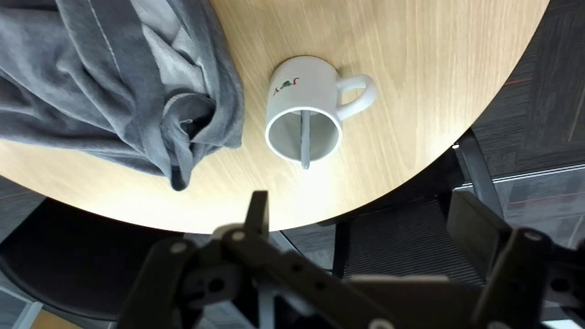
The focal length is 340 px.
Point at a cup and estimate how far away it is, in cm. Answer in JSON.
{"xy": [301, 84], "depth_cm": 38.3}
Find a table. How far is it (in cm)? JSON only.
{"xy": [434, 60], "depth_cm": 42.3}
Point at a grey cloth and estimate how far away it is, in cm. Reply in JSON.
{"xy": [114, 77], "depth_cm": 39.2}
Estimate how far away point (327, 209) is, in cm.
65.6
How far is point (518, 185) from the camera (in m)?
1.68
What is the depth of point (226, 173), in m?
0.59
